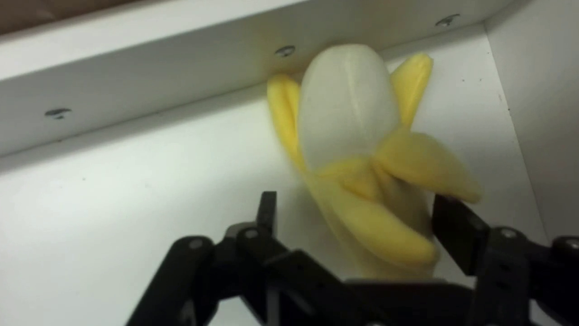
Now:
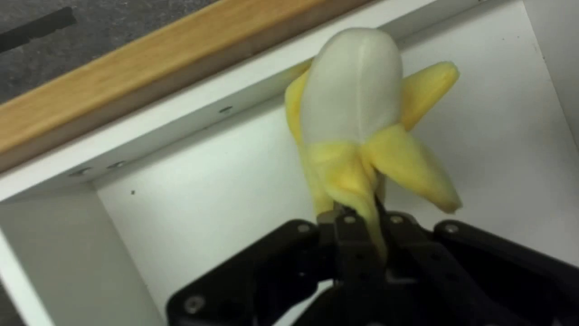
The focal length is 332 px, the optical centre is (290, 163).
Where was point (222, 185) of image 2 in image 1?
[73, 224]
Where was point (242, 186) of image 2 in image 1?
[101, 229]
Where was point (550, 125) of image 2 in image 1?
[513, 192]
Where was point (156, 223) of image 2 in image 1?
out of view
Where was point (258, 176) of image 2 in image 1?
[127, 217]
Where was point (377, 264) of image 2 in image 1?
on the gripper
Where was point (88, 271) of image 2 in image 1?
out of view
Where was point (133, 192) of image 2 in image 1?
out of view
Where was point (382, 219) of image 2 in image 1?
on the gripper
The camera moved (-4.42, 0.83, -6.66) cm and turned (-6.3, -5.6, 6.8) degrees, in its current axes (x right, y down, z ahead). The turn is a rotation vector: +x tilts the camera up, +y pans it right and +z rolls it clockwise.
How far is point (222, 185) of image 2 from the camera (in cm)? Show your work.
Match in image 1: (73, 224)
Lens distortion: small
Corrected for the turn = (73, 224) rotated by (6.3, 5.6, -6.8) degrees = (126, 206)
Shift in x = 126 - 222 = -96 px
Pixels from centre = 126 - 290 = -164 px
Depth = (focal length * move right - pixels from centre * move ahead) / shift = (332 * (-4.42) - (-164) * (-6.66)) / (-96) = (-1467.44 - 1092.24) / (-96) = -2559.68 / (-96) = 26.7 cm
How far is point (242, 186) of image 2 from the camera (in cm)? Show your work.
Match in image 1: (101, 229)
Lens distortion: small
Corrected for the turn = (101, 229) rotated by (6.3, 5.6, -6.8) degrees = (151, 208)
Shift in x = 151 - 242 = -91 px
Pixels from centre = 151 - 290 = -139 px
Depth = (focal length * move right - pixels from centre * move ahead) / shift = (332 * (-4.42) - (-139) * (-6.66)) / (-91) = (-1467.44 - 925.74) / (-91) = -2393.18 / (-91) = 26.3 cm
